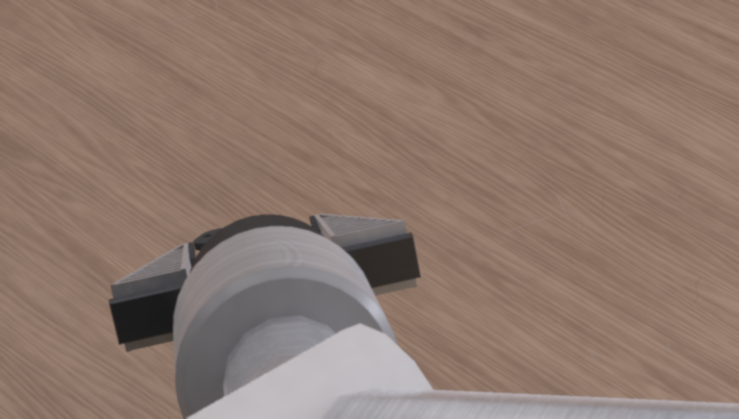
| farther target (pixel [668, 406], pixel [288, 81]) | Pixel [288, 81] |
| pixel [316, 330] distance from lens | 466 millimeters |
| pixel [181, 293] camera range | 523 millimeters |
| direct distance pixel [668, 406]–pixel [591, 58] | 1017 millimeters |
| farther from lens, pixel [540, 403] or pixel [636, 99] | Pixel [636, 99] |
